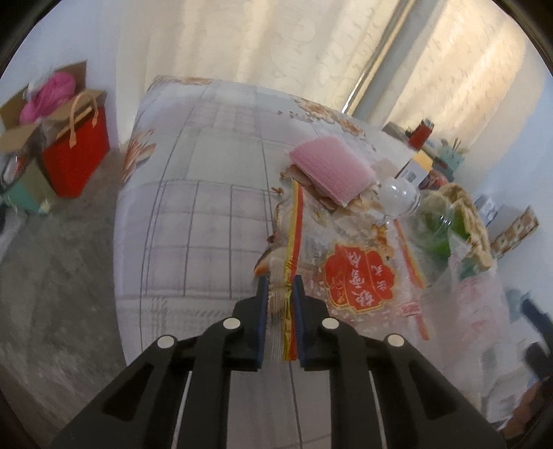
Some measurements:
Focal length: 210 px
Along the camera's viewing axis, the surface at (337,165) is 211 millimetres out.
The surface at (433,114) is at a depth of 930 millimetres.
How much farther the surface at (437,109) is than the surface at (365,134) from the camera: 486 millimetres.
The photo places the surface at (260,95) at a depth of 349 millimetres.
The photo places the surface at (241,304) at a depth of 91 millimetres.
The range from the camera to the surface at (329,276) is 150 millimetres.
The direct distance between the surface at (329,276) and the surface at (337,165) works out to 123 millimetres.
